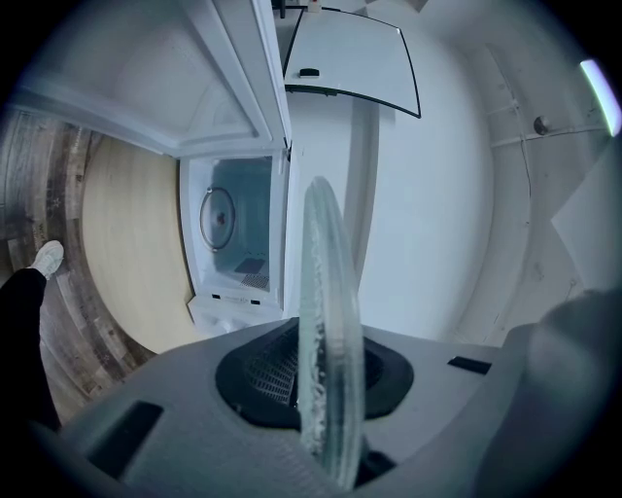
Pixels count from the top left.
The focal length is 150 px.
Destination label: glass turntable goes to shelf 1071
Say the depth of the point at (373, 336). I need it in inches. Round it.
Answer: 3 inches.
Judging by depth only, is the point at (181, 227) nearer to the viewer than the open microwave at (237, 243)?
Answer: Yes.
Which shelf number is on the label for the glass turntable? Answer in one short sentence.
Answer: The label says shelf 1071.
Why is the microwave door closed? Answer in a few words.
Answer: It isn't closed; it's open.
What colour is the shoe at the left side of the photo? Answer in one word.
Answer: White
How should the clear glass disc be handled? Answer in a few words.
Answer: Grip gently and avoid knocking it.
